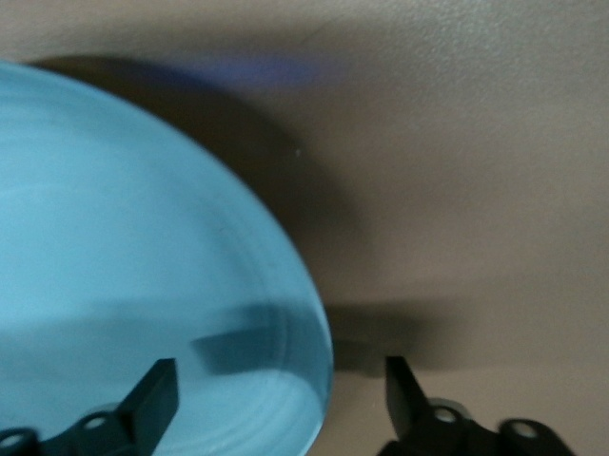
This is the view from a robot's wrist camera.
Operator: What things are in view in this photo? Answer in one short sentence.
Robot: A light blue plate on a beige surface and the black fingers of a gripper are in view.
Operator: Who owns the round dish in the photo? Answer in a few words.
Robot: Can't tell from the photo.
Operator: Based on this photo, what's the distance between the blue plate at x=115, y=238 and the spot at pixel x=253, y=199 (millimeters)?
Robot: 56 millimetres
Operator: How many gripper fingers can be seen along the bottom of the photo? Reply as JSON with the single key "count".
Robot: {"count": 2}
